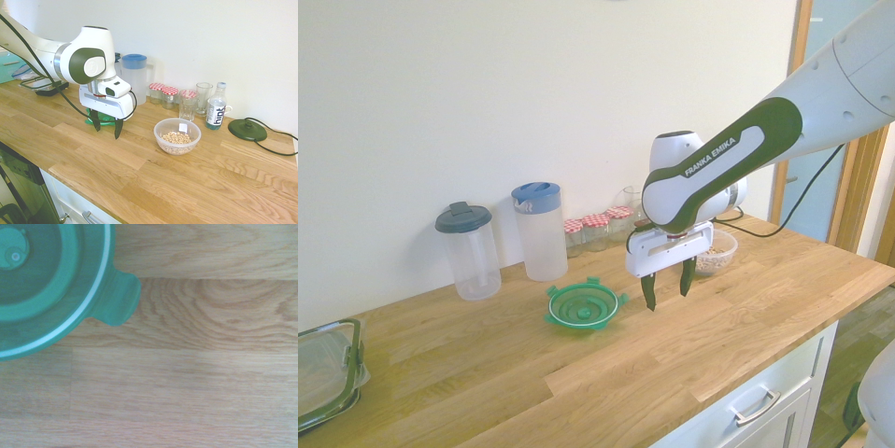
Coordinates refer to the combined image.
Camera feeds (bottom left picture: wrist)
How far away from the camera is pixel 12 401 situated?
205 millimetres

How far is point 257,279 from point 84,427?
0.163 metres

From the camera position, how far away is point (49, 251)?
196 mm

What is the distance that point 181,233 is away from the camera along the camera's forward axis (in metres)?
0.205

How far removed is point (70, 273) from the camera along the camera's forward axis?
0.190m

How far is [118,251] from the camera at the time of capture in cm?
20.5

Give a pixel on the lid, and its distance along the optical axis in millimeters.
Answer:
(47,284), 193 millimeters

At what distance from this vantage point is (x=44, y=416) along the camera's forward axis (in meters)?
0.204

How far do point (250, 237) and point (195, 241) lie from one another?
0.039 meters

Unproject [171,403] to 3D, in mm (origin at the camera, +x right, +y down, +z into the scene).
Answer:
(15, 50, 202)

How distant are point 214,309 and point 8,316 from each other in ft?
0.462

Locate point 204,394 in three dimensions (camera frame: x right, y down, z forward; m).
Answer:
(0.039, 0.043, 0.201)

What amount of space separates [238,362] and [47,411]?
141mm

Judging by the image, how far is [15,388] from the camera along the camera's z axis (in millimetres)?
206

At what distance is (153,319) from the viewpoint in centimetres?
20.4
